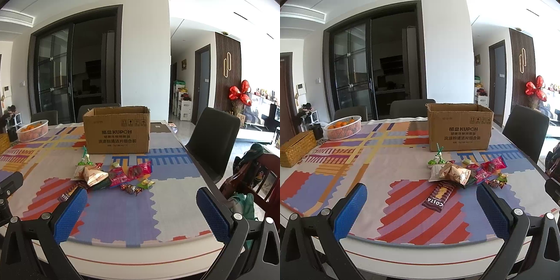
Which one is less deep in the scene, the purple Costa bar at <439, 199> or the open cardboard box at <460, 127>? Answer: The purple Costa bar
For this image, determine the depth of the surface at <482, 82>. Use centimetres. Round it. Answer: Roughly 356 centimetres
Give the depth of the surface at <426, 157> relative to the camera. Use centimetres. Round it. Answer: Roughly 45 centimetres
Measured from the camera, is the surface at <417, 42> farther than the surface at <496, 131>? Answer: Yes
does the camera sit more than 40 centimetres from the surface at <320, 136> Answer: Yes
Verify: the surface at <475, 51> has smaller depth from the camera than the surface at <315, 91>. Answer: No
